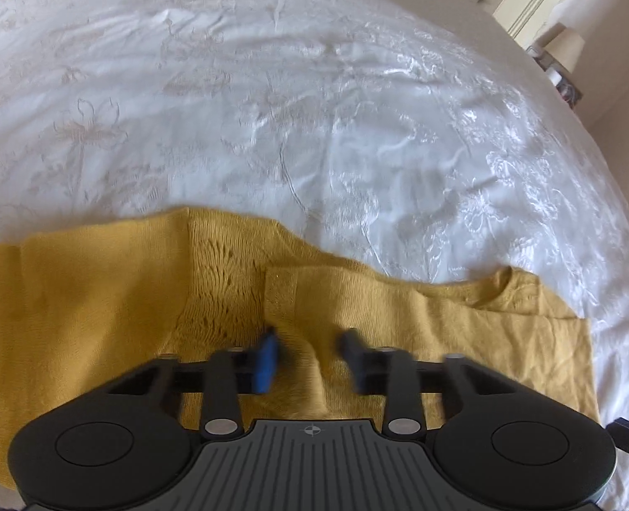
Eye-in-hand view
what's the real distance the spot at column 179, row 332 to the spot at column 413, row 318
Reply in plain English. Taking depth into account, the spot at column 179, row 332 and the spot at column 413, row 318 are 13.1 cm apart.
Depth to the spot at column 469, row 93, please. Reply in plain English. Measured from the camera, the spot at column 469, row 93 is 40.3 cm away.
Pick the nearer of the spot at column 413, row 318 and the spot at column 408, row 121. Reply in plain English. Between the spot at column 413, row 318 and the spot at column 408, row 121, the one closer to the camera is the spot at column 413, row 318.
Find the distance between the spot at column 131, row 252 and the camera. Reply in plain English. The depth of the spot at column 131, row 252 is 13.4 cm.
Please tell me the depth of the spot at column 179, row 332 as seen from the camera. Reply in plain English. Looking through the camera, the spot at column 179, row 332 is about 13.4 cm away.
